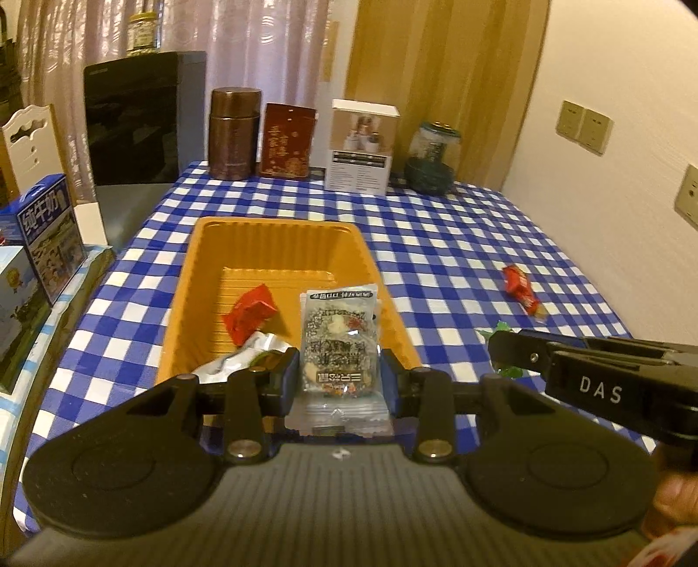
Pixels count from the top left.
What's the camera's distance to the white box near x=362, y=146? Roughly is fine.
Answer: 62 cm
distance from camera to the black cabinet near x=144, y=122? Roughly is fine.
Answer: 69 cm
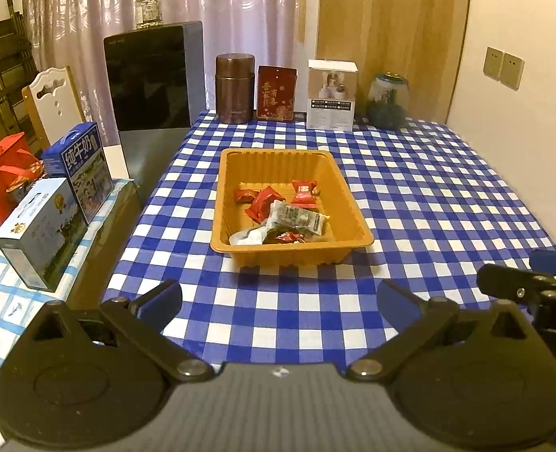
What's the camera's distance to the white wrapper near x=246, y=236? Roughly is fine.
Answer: 43 cm
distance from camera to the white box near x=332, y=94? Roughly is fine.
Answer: 74 cm
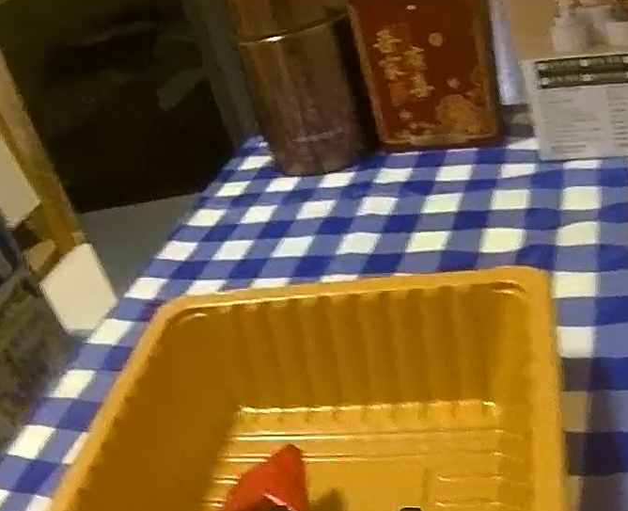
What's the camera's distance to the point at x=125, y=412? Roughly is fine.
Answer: 33 cm
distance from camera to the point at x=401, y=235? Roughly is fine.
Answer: 53 cm
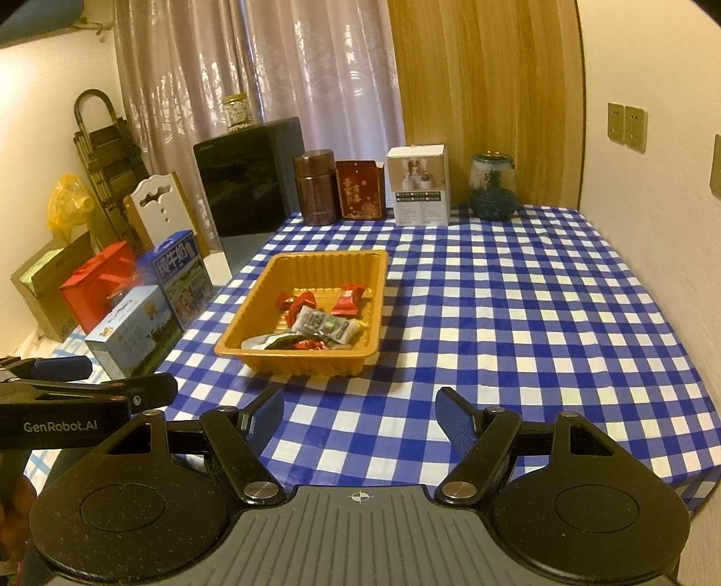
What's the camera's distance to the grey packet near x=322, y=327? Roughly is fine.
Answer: 49 cm
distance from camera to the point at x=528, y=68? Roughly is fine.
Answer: 61 cm
